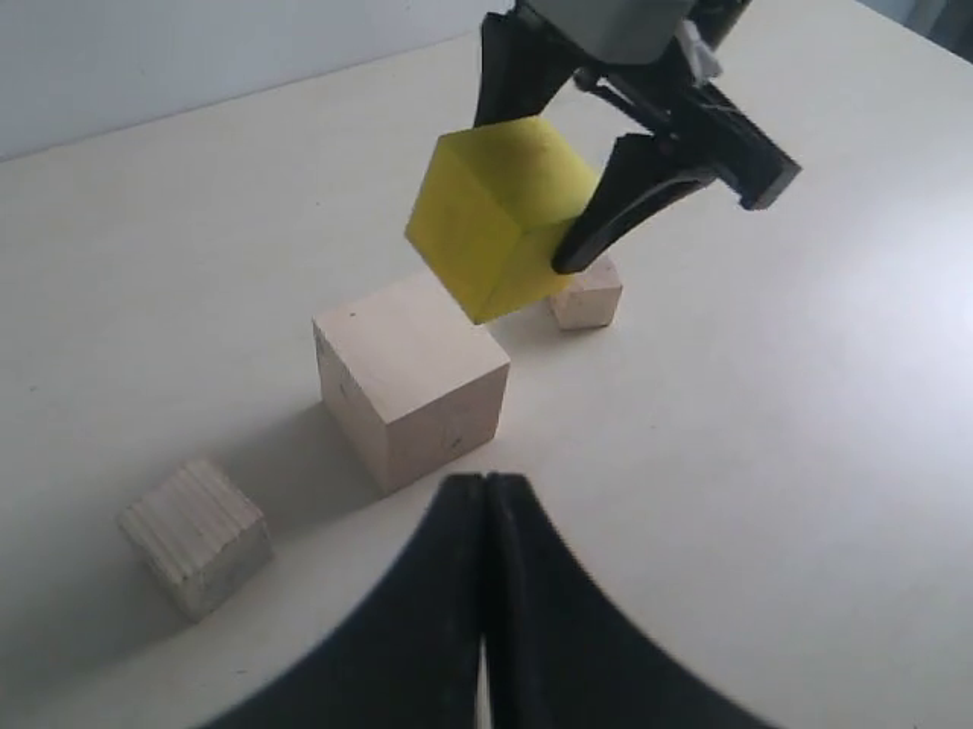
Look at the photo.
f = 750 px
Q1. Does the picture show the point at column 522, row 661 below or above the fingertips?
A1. below

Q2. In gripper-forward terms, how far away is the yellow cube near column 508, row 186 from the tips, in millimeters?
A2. 182 mm

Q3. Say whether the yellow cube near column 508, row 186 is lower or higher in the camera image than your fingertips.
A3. higher

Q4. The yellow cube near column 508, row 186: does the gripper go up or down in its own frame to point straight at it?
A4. up

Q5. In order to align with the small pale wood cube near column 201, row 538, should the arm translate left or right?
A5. left

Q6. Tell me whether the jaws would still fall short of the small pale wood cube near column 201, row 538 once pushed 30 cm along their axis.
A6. no

